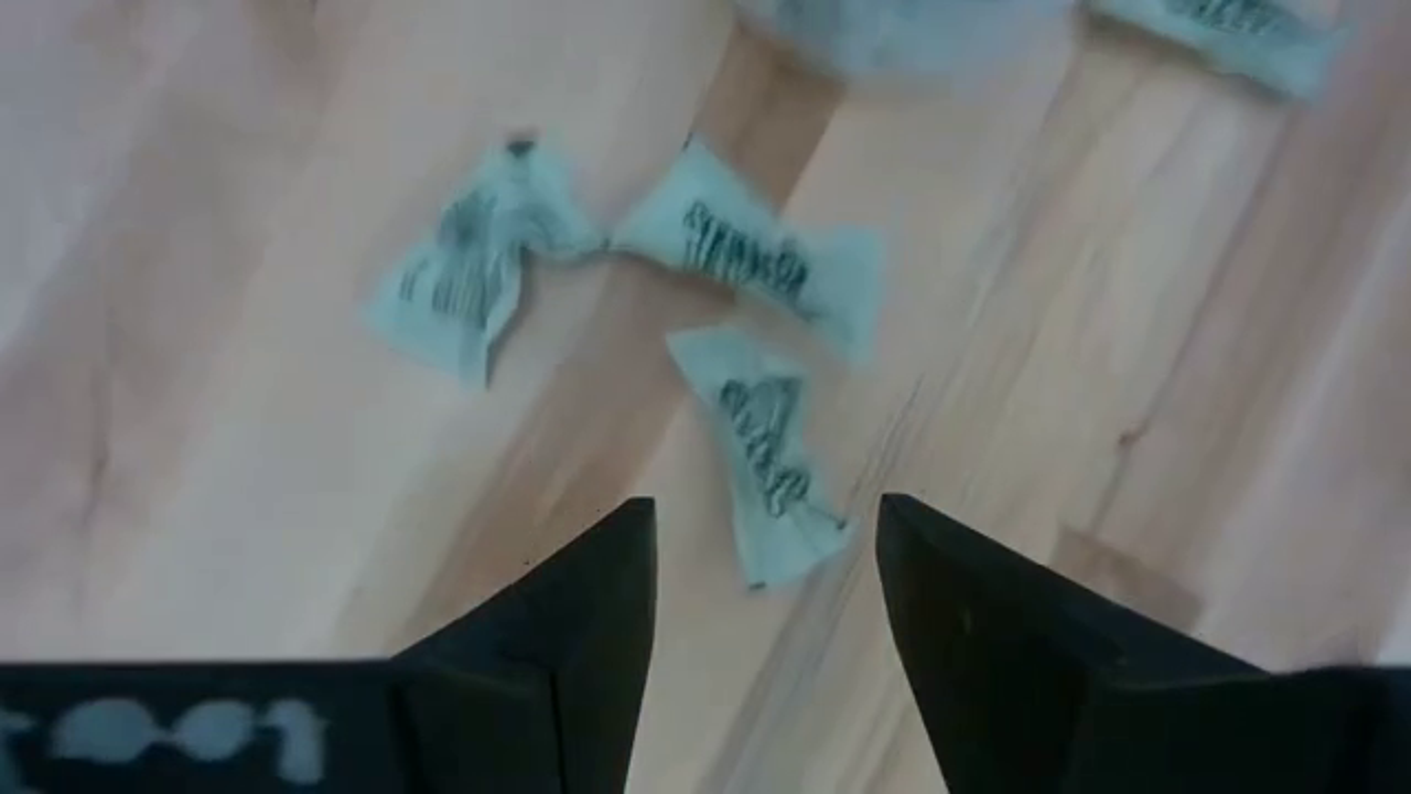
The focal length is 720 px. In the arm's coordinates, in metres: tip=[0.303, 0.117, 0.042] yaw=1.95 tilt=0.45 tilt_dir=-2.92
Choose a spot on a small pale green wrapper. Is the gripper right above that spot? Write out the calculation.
Small pale green wrapper: at (444, 307)
Spot straight below the gripper: (745, 515)
Error right in the image ≈ -0.062 m
Error up in the image ≈ 0.043 m
Image right, in the arm's axes = (cos(yaw), sin(yaw)) = (cos(1.95), sin(1.95)) = (-0.370, 0.929)
Image up, in the arm's axes = (-sin(yaw), cos(yaw)) = (-0.929, -0.370)
Move = error right × image right + error up × image up = -0.062 × (-0.370, 0.929) + 0.043 × (-0.929, -0.370) = (-0.017, -0.074) m
New position = tip + move = (0.303, 0.117) + (-0.017, -0.074) = (0.286, 0.043) m
Distance to move = √((-0.017)² + (-0.074)²) = 0.076 m
Lined up (within 0.02 m)? 0.076 ≥ 0.02, so no
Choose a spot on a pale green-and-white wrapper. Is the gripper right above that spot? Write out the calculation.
Pale green-and-white wrapper: at (746, 382)
Spot straight below the gripper: (745, 515)
Error right in the image ≈ 0.000 m
Error up in the image ≈ 0.028 m
Image right, in the arm's axes = (cos(yaw), sin(yaw)) = (cos(1.95), sin(1.95)) = (-0.370, 0.929)
Image up, in the arm's axes = (-sin(yaw), cos(yaw)) = (-0.929, -0.370)
Move = error right × image right + error up × image up = 0.000 × (-0.370, 0.929) + 0.028 × (-0.929, -0.370) = (-0.026, -0.010) m
New position = tip + move = (0.303, 0.117) + (-0.026, -0.010) = (0.277, 0.107) m
Distance to move = √((-0.026)² + (-0.010)²) = 0.028 m
Lined up (within 0.02 m)? 0.028 ≥ 0.02, so no
